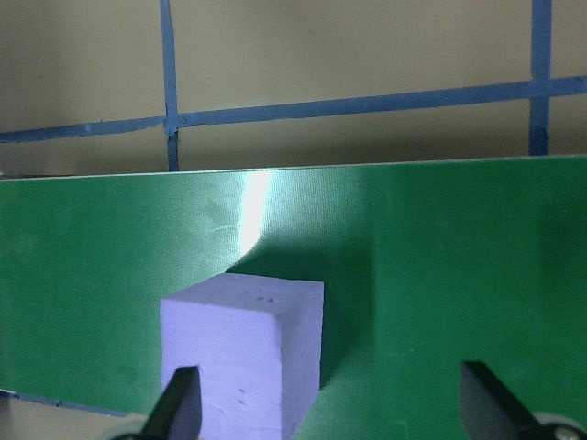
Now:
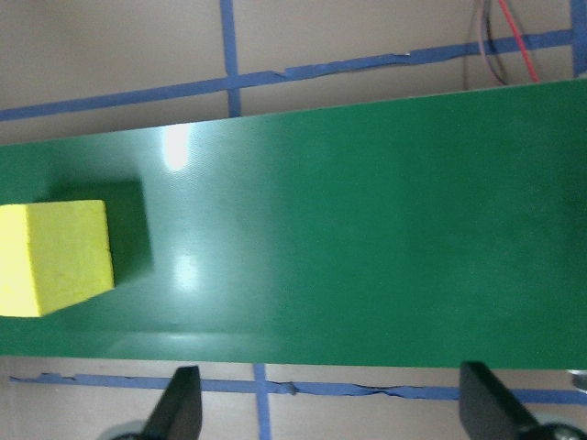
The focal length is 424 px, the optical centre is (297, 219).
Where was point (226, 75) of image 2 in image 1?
[530, 78]
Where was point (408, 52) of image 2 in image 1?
out of view
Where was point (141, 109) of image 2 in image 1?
[396, 119]
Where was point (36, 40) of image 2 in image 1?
[250, 25]
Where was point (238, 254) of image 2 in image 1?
out of view
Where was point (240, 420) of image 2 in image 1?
out of view
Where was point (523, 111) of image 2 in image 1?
out of view
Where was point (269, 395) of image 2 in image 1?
out of view
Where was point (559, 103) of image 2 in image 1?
out of view
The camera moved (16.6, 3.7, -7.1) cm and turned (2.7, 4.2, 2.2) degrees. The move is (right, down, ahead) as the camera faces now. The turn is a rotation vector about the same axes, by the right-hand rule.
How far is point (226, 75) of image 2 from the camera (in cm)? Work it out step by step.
Match in image 1: (530, 78)
Lens distortion: small
Without the rotation = (530, 78) rotated by (-2.7, -4.2, -2.2) degrees = (483, 97)
Disparity in x = 483 - 226 = 257 px
Pixels from centre = 483 - 297 = 186 px
Depth = (focal length * move right - pixels from centre * move ahead) / disparity = (424 * 16.6 - 186 * (-7.1)) / 257 = (7038.4 - (-1320.6)) / 257 = 8359 / 257 = 32.5 cm
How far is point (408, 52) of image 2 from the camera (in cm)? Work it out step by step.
Match in image 1: out of view, so can't triangulate
Estimated depth: about 29.2 cm
